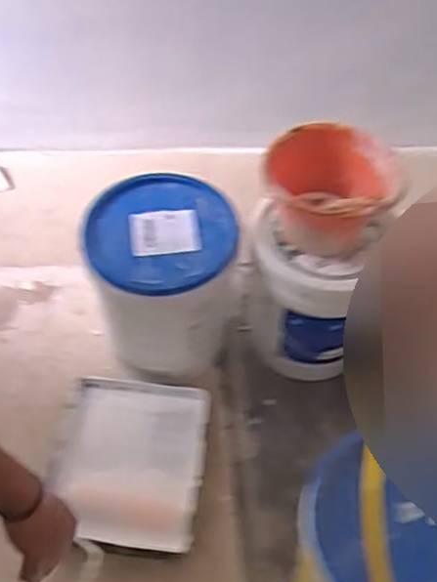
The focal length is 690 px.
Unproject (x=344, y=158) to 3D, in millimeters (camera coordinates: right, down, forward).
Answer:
(247, -262, 1367)

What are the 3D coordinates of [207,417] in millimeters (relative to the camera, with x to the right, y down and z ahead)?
(-25, 271, 1483)

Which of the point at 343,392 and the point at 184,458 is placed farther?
the point at 343,392

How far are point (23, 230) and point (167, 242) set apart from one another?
679mm

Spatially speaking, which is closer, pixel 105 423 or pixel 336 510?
pixel 336 510

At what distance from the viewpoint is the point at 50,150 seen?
2.052m

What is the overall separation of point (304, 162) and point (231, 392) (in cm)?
52.8

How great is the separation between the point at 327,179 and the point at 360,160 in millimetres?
73

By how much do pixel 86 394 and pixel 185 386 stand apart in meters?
0.218

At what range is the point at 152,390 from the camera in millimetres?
1514

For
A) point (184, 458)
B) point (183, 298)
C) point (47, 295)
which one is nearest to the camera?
point (183, 298)

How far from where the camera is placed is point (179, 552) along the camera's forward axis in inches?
49.25

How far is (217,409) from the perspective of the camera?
1.512 m

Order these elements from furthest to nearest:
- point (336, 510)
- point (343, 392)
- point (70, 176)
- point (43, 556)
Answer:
1. point (70, 176)
2. point (343, 392)
3. point (336, 510)
4. point (43, 556)

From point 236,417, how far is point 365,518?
622mm

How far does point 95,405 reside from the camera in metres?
1.495

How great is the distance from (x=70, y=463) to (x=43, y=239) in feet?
2.275

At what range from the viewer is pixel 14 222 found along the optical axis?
6.213 feet

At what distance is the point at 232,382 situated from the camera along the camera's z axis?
1.552 meters

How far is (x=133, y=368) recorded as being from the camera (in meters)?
1.524

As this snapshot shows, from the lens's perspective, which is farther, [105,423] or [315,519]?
[105,423]

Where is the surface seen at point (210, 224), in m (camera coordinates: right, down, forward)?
(-0.016, -0.133, 1.357)

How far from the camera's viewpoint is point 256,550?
1342mm
